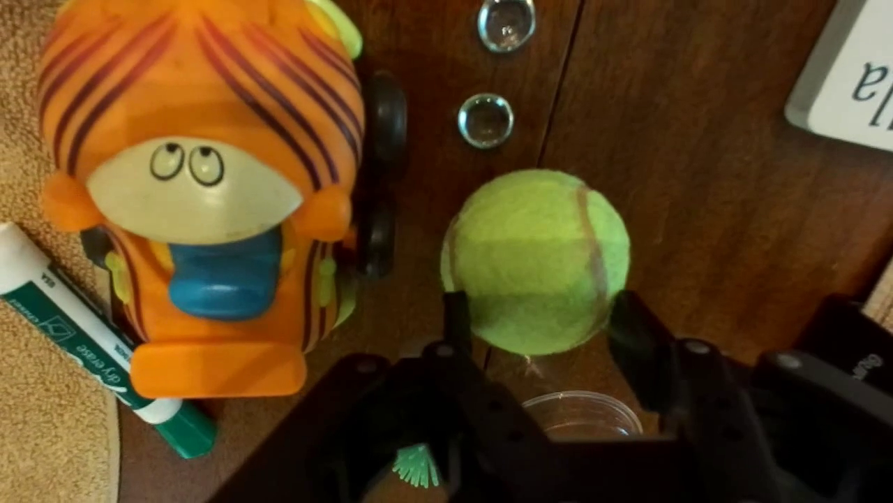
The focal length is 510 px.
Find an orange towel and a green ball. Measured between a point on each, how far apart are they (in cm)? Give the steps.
Orange towel: pixel (49, 448), depth ≈ 22.0 cm
Green ball: pixel (534, 251), depth ≈ 14.5 cm
Gap across the image ≈ 21.3 cm
Depth gap = 22.0 - 14.5 = 7.5 cm
Straight-line distance = √(gap across the image² + depth gap²) = √(21.3² + 7.5²) = 22.6 cm
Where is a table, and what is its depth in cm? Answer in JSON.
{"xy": [698, 244], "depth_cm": 21.9}
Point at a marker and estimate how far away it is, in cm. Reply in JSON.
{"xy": [84, 343], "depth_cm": 18.1}
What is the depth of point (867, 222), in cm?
22.4
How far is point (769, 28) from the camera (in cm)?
17.9
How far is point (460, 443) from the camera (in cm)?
10.0
